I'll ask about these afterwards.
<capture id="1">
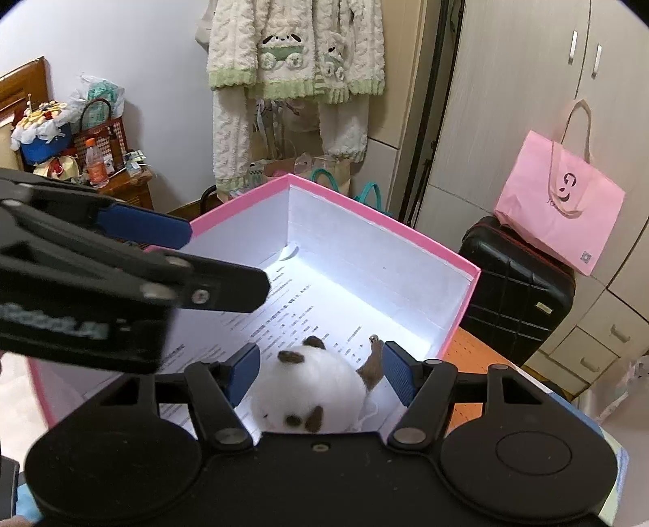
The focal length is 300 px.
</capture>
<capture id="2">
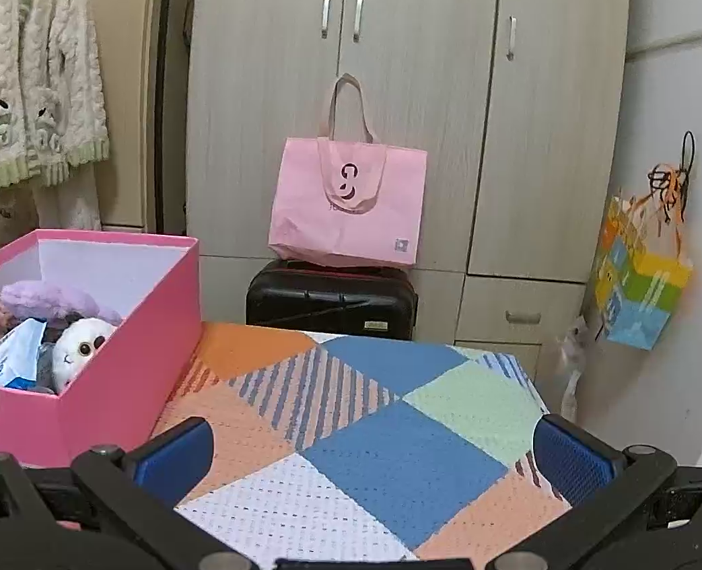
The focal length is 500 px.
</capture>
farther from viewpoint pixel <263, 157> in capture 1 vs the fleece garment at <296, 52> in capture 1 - Pixel <263, 157> in capture 1.
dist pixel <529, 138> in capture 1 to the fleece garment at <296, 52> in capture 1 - 64.6 centimetres.
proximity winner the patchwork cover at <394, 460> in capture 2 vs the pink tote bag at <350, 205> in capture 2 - The patchwork cover.
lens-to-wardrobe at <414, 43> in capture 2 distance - 103.9 centimetres.
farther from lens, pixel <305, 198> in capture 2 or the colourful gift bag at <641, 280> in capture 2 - Pixel <305, 198> in capture 2.
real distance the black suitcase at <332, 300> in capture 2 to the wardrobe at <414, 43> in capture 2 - 60.6 centimetres.
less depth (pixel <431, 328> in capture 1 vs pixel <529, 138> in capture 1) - Pixel <431, 328> in capture 1.
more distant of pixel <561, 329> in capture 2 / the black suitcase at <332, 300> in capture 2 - Pixel <561, 329> in capture 2.
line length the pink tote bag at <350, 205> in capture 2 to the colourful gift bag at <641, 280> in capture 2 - 60.1 centimetres.
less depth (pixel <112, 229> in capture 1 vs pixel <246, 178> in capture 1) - Pixel <112, 229> in capture 1.
